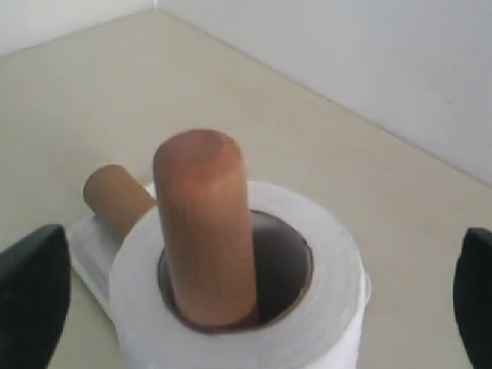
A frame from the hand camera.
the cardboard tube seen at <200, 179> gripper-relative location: 1.6 cm left; 1.3 cm up; 1.7 cm forward
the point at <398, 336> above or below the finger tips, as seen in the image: below
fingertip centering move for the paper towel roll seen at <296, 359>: 0.8 cm right; 3.7 cm down
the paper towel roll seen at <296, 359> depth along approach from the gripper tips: 1.0 cm
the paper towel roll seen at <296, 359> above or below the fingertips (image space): below
